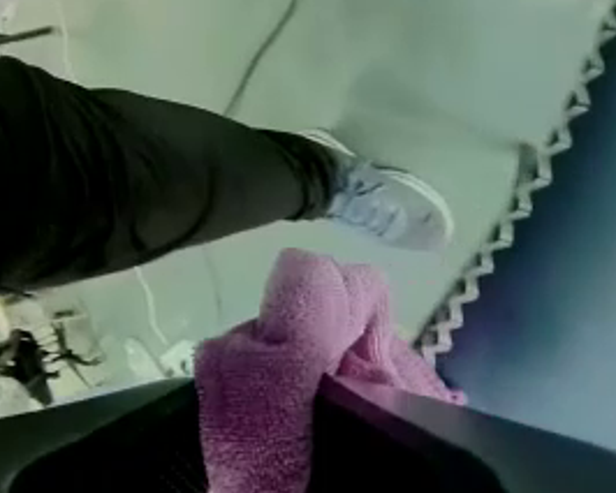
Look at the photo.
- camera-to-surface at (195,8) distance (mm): 625
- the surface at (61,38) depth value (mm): 912
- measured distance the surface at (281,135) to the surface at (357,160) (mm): 156
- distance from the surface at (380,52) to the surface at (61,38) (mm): 1136
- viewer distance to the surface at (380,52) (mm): 494
